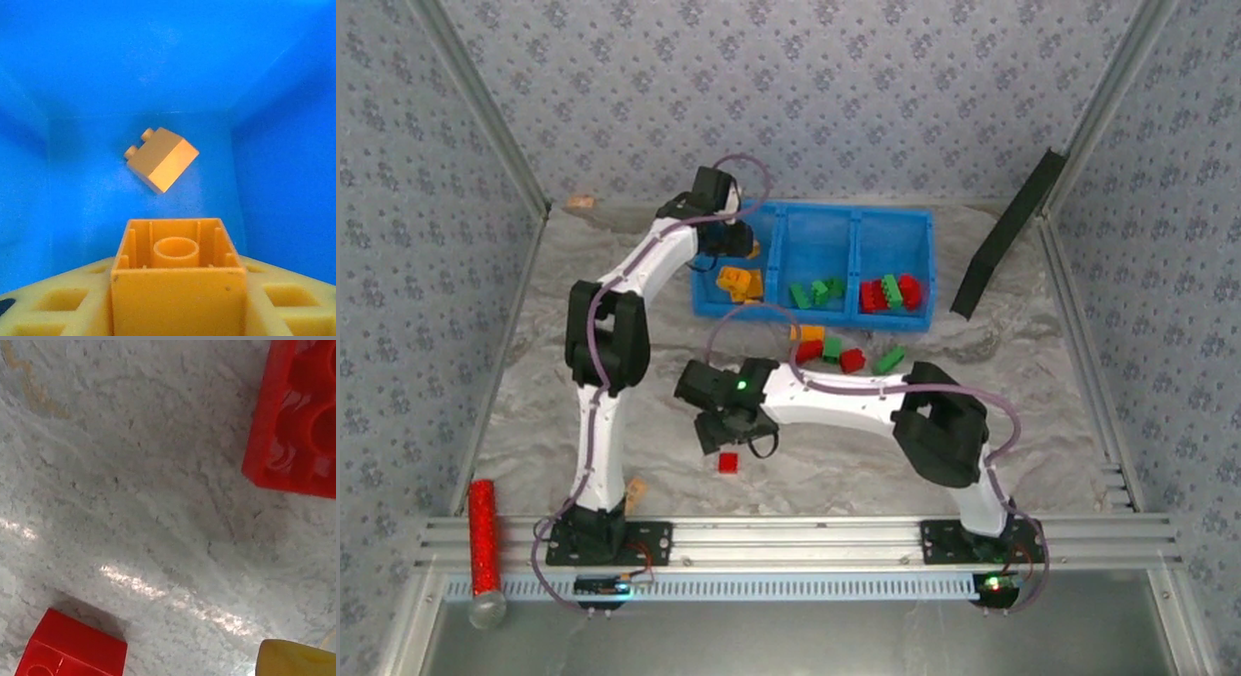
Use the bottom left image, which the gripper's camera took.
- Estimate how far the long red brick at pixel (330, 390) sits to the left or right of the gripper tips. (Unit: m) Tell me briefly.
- It's 0.050 m right.
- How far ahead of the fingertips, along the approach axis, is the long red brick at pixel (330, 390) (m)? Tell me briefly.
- 0.023 m more.
